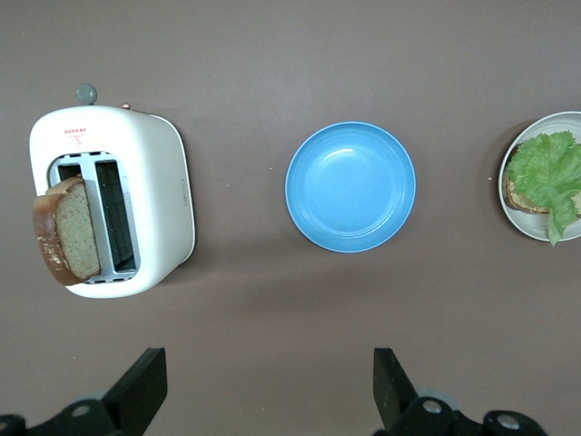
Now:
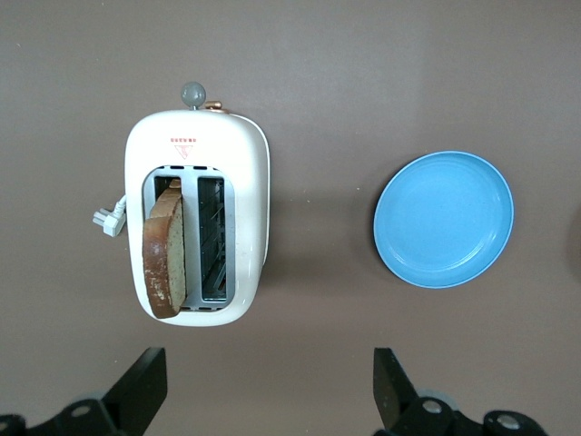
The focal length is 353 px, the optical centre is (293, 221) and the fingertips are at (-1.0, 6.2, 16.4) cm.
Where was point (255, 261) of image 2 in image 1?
[158, 230]
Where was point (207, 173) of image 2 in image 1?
[101, 157]
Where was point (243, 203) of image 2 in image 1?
[137, 180]
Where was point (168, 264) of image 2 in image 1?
[60, 232]
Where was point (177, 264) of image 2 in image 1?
[80, 237]
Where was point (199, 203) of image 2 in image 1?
[100, 185]
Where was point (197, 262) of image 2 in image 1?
[105, 238]
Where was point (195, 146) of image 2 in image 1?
[86, 135]
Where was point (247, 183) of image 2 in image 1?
[137, 162]
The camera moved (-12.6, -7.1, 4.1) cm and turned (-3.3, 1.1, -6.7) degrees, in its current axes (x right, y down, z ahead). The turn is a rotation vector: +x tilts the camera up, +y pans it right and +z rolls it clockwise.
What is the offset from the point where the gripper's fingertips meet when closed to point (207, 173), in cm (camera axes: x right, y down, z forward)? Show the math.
In image 1: (101, 157)
Lens distortion: small
With the camera's turn undone = (101, 157) rotated by (3.3, -1.1, 6.7) degrees = (100, 112)
Disparity in x = 100 - 207 = -107 px
Pixels from centre = 100 - 293 = -193 px
Depth = (focal length * move right - pixels from centre * move ahead) / disparity = (353 * (-12.6) - (-193) * 4.1) / (-107) = (-4447.8 - (-791.3)) / (-107) = -3656.5 / (-107) = 34.2 cm
Right of the camera = (x - centre x) * depth / focal length = (207 - 293) * 34.2 / 353 = -8.3 cm
Down from the camera = (y - centre y) * depth / focal length = (173 - 221) * 34.2 / 353 = -4.7 cm
From the fingertips = (right, down, depth) - fingertips = (-8.3, -4.7, 34.2) - (-1.0, 6.2, 16.4) = (-7.3, -10.9, 17.8) cm
Is that point where the fingertips would close? no
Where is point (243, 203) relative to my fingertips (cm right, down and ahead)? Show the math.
In image 1: (137, 180)
Lens distortion: small
With the camera's turn undone = (137, 180) rotated by (3.3, -1.1, 6.7) degrees = (134, 140)
Disparity in x = 134 - 243 = -109 px
Pixels from centre = 134 - 293 = -159 px
Depth = (focal length * move right - pixels from centre * move ahead) / disparity = (353 * (-12.6) - (-159) * 4.1) / (-109) = (-4447.8 - (-651.9)) / (-109) = -3795.9 / (-109) = 34.8 cm
Right of the camera = (x - centre x) * depth / focal length = (243 - 293) * 34.8 / 353 = -4.9 cm
Down from the camera = (y - centre y) * depth / focal length = (203 - 221) * 34.8 / 353 = -1.8 cm
From the fingertips = (right, down, depth) - fingertips = (-4.9, -1.8, 34.8) - (-1.0, 6.2, 16.4) = (-3.9, -8.0, 18.4) cm
Is that point where the fingertips would close? no
